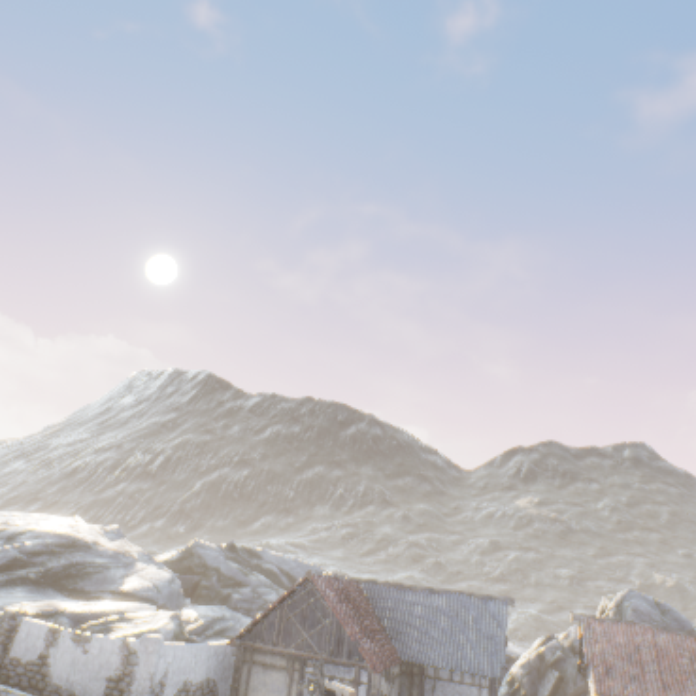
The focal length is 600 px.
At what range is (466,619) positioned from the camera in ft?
96.5

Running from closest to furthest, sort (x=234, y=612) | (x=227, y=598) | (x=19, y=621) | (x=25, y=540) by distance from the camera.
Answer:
(x=19, y=621), (x=25, y=540), (x=234, y=612), (x=227, y=598)

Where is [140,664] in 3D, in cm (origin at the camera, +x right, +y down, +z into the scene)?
(-721, 1092, 2141)

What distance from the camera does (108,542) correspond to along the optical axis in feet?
129

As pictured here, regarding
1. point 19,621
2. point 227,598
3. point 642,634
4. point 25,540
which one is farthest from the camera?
point 227,598

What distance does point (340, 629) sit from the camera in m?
24.7

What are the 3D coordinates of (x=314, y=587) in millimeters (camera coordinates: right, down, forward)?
(-1468, 9801, 25438)

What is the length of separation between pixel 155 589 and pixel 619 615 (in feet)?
86.4

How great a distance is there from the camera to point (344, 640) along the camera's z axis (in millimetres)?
24465

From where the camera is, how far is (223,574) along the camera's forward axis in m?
43.0

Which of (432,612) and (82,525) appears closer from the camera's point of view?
(432,612)

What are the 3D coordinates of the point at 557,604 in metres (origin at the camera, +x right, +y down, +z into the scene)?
(25.63, 31.76, 78.43)

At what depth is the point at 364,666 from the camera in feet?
78.5

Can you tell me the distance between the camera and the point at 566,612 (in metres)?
76.8

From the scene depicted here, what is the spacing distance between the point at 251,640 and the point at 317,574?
364cm

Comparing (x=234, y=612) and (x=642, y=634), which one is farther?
(x=234, y=612)

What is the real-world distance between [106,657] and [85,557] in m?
15.4

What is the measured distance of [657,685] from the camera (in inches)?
1046

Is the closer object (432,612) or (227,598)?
(432,612)

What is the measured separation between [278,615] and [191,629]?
11922 millimetres

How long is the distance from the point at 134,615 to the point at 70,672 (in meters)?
6.69

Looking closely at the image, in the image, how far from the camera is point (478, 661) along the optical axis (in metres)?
27.6

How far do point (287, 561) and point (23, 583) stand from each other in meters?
20.2
